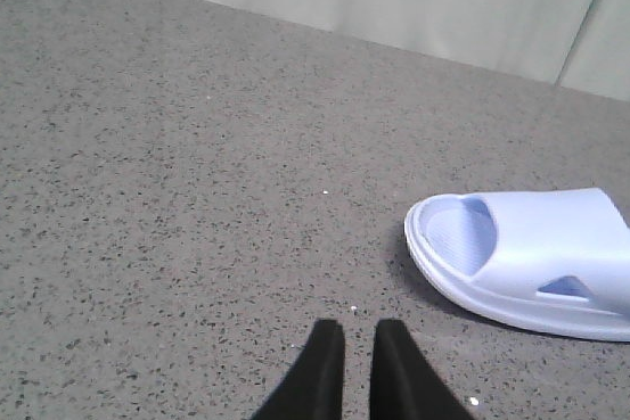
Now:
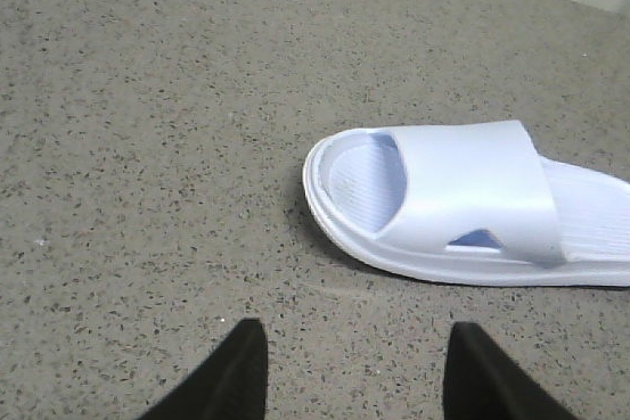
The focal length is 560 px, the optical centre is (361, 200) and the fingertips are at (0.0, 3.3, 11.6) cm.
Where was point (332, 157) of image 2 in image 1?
[428, 215]
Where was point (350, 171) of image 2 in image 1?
[444, 228]
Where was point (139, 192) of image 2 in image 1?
[268, 240]
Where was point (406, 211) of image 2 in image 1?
[498, 256]
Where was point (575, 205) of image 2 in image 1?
out of view
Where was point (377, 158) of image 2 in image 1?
[467, 221]
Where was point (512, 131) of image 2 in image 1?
[594, 196]
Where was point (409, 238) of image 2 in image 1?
[501, 281]
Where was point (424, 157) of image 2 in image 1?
[513, 214]
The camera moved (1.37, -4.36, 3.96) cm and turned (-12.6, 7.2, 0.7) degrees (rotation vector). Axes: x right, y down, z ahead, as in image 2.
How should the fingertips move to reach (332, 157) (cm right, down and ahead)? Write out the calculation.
Same point in image 1: (428, 215)
Lens distortion: small
Corrected for the turn = (428, 215) rotated by (12.6, -7.2, -0.7) degrees = (357, 90)
Parallax in y = 90 - 157 = -67 px
Pixels from centre = 90 - 200 = -110 px
Depth = (focal length * move down - pixels from centre * move ahead) / parallax = (560 * (-4.36) - (-110) * 3.96) / (-67) = (-2441.6 - (-435.6)) / (-67) = -2006 / (-67) = 29.9 cm
Right of the camera = (x - centre x) * depth / focal length = (332 - 361) * 29.9 / 560 = -1.5 cm
Down from the camera = (y - centre y) * depth / focal length = (157 - 200) * 29.9 / 560 = -2.3 cm
Offset = (right, down, depth) - fingertips = (-1.5, -2.3, 29.9) - (0.0, 3.3, 11.6) = (-1.5, -5.6, 18.3) cm
Between the fingers? no
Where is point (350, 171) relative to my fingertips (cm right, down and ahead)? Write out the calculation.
Same point in image 1: (444, 228)
Lens distortion: small
Corrected for the turn = (444, 228) rotated by (12.6, -7.2, -0.7) degrees = (373, 104)
Parallax in y = 104 - 171 = -67 px
Pixels from centre = 104 - 200 = -96 px
Depth = (focal length * move down - pixels from centre * move ahead) / parallax = (560 * (-4.36) - (-96) * 3.96) / (-67) = (-2441.6 - (-380.16)) / (-67) = -2061.44 / (-67) = 30.8 cm
Right of the camera = (x - centre x) * depth / focal length = (350 - 361) * 30.8 / 560 = -0.6 cm
Down from the camera = (y - centre y) * depth / focal length = (171 - 200) * 30.8 / 560 = -1.6 cm
Offset = (right, down, depth) - fingertips = (-0.6, -1.6, 30.8) - (0.0, 3.3, 11.6) = (-0.6, -4.9, 19.2) cm
Between the fingers? no
